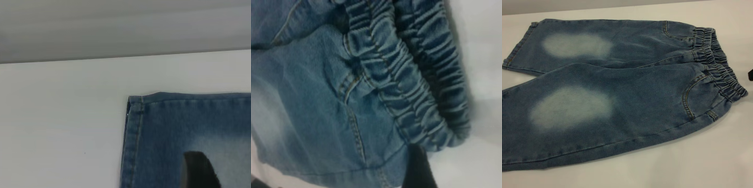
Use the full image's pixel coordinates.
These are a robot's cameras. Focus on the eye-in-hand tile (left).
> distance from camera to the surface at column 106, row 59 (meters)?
The depth is 0.526 meters.
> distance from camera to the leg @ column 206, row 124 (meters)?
The depth is 0.467 meters.
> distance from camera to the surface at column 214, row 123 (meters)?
The depth is 0.468 meters.
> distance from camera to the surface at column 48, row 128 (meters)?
The depth is 0.466 meters.
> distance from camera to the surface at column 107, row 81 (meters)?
The depth is 0.505 meters.
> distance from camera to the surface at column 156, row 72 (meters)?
The depth is 0.515 meters.
